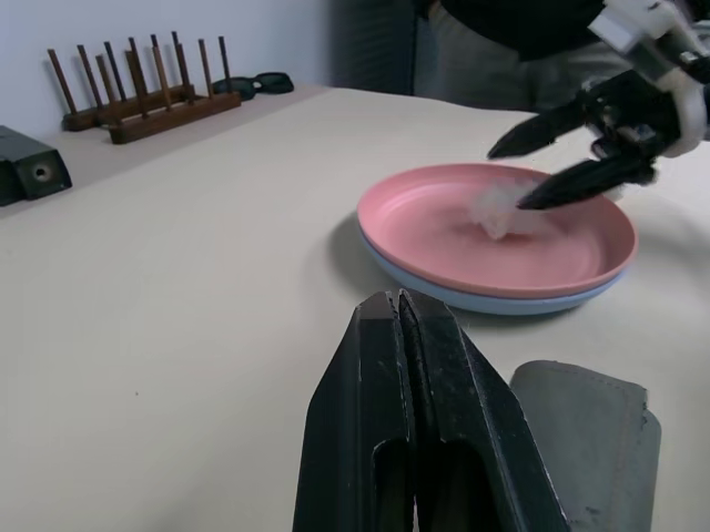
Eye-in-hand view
Q1. Is point (x=672, y=132) more distant from the camera than 20 cm?
A1. Yep

Q2. depth of point (x=274, y=283)
(Unit: cm)
A2. Around 28.8 cm

Q3. Judging from the image, how far is point (x=620, y=273) from point (x=672, y=132)? (Unit: cm)
A3. Around 9.2 cm

